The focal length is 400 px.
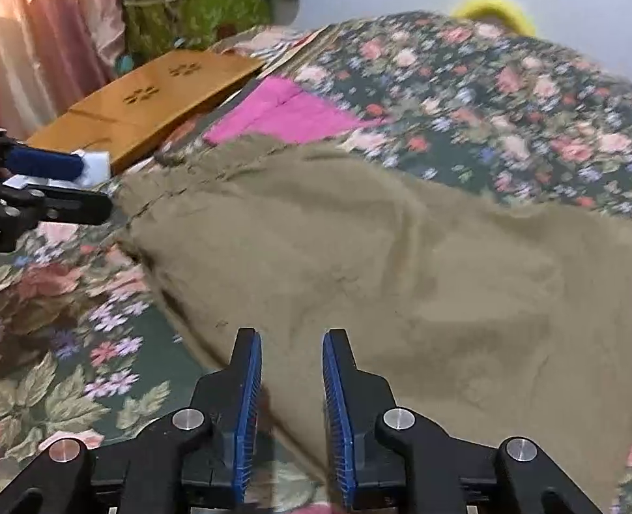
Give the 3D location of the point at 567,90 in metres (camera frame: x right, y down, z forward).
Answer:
(0.420, -0.267, 0.527)

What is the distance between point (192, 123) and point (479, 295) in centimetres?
63.5

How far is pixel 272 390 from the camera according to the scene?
157 millimetres

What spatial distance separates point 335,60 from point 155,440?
2.379ft

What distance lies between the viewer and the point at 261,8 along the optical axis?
1561 millimetres

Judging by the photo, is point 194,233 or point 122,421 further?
point 194,233

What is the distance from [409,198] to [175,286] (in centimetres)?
15.4

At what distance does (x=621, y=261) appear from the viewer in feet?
0.861

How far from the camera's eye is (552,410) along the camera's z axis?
0.621 ft

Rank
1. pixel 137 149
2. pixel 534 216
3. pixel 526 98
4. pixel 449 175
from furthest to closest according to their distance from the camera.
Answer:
pixel 137 149 → pixel 526 98 → pixel 449 175 → pixel 534 216

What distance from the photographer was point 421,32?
0.687m

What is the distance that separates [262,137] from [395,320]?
0.745 ft

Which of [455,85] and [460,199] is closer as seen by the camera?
[460,199]

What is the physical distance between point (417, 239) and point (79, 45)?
71.12 inches

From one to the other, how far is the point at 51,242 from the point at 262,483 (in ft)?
1.282

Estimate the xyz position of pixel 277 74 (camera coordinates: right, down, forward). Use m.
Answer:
(-0.067, -0.330, 0.673)

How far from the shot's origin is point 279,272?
0.207 meters

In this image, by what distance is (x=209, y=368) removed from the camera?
0.170 m

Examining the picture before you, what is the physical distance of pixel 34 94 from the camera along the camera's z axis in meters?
1.271

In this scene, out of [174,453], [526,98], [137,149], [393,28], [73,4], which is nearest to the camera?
[174,453]

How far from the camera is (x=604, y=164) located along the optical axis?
1.360 feet

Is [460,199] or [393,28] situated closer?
[460,199]

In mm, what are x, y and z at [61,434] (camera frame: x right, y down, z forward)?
(-108, 78, 136)
